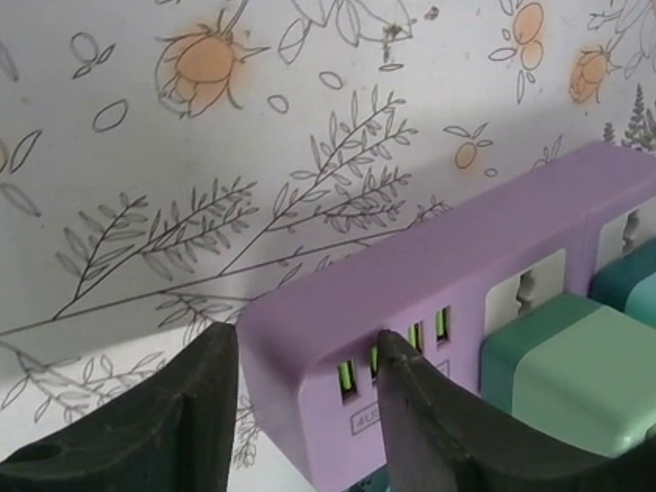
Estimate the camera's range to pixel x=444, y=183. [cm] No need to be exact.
19cm.
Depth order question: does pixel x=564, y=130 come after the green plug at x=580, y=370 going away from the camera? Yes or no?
Yes.
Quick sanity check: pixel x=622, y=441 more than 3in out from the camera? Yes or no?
Yes.
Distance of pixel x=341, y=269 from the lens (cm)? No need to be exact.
17cm.
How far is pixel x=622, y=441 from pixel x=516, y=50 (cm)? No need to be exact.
11cm.
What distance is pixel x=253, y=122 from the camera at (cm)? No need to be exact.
14cm.
